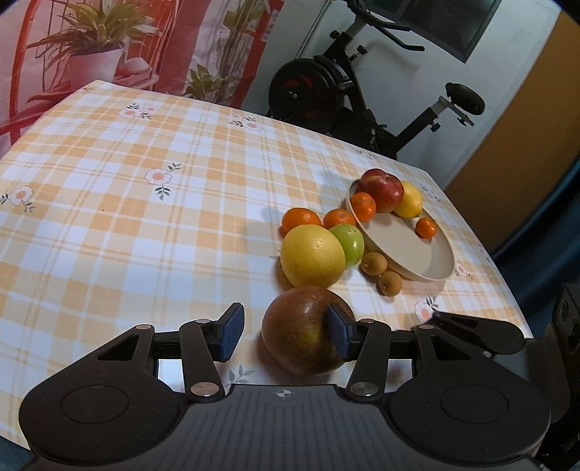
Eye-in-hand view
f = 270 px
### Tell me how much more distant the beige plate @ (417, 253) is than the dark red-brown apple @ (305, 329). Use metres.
about 0.216 m

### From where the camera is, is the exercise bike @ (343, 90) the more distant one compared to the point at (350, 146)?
yes

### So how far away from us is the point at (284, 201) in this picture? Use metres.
about 0.324 m

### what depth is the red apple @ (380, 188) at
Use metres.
about 0.341 m

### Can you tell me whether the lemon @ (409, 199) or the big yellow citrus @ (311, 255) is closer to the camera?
the big yellow citrus

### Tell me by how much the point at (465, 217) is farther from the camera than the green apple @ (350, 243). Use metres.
about 0.579 m

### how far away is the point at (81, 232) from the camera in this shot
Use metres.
about 0.189 m

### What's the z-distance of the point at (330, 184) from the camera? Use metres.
about 0.397 m

